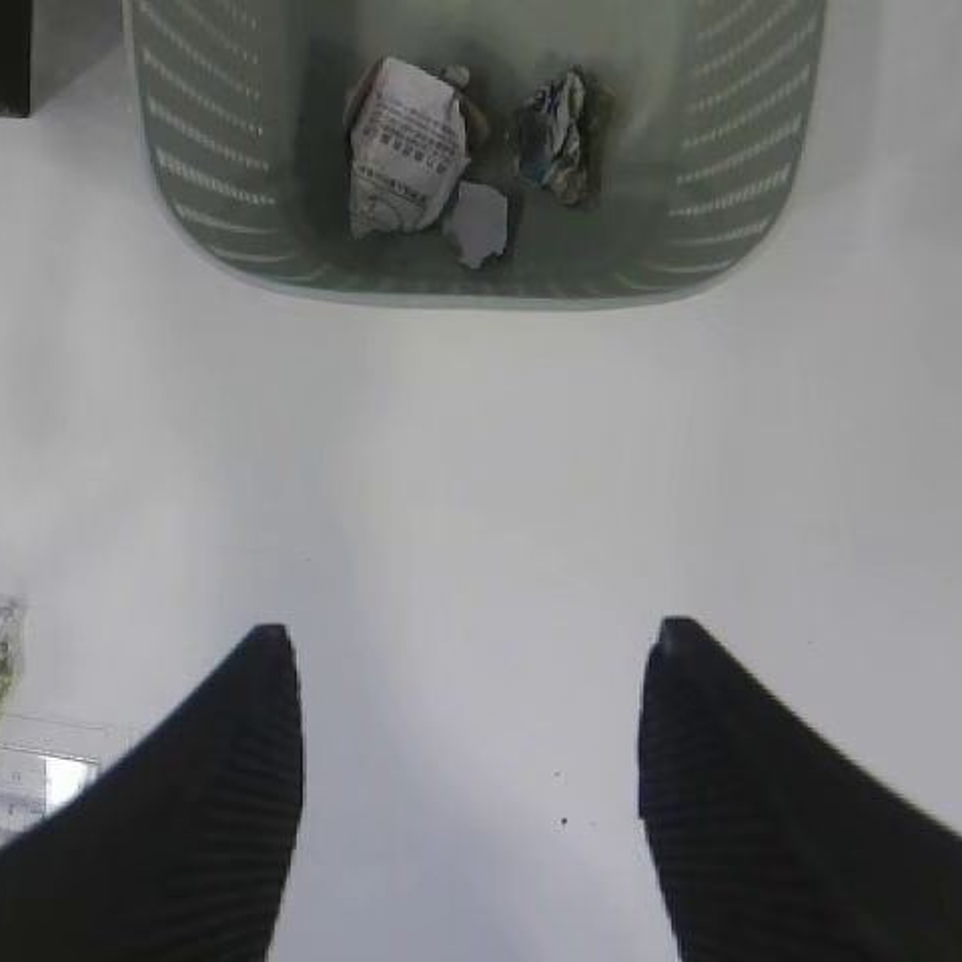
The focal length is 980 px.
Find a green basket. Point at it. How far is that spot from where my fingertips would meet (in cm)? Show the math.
Where the fingertips would meet: pixel (465, 649), depth ~ 12.1 cm
Green basket: pixel (245, 81), depth ~ 28.8 cm
Forward = object depth - fingertip depth = 28.8 - 12.1 = 16.7 cm
Right of the fingertips ~ -6.6 cm
Down from the fingertips ~ -13.1 cm
Distance = sqrt(forward**2 + right**2 + down**2) = sqrt(16.7**2 + (-6.6)**2 + (-13.1)**2) = 22.2 cm
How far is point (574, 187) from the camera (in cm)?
29.4
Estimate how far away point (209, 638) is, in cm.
31.4
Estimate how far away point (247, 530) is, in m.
0.313
